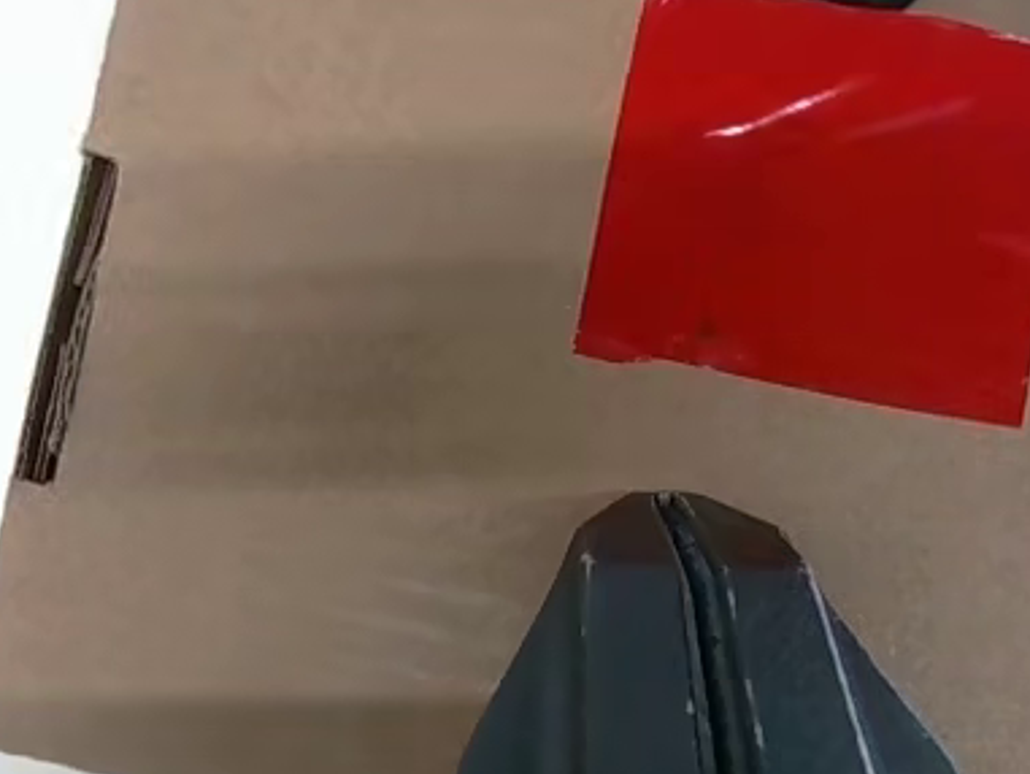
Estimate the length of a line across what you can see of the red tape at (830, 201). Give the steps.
Actual size ≈ 3.6 cm
Endpoints: (800, 387), (863, 8)
Size in pixels = √((863 - 800)² + (387 - 8)²) = 384 px
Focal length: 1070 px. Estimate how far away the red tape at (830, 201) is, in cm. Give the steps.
Depth = focal length · actual size / size in pixels = 1070 · 3.6 / 384 = 10.0 cm
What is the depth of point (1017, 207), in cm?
9.8
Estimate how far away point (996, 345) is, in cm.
9.9
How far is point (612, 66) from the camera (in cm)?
9.9
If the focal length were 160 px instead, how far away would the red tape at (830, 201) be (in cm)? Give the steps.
Depth = focal length · actual size / size in pixels = 160 · 3.6 / 384 = 1.5 cm
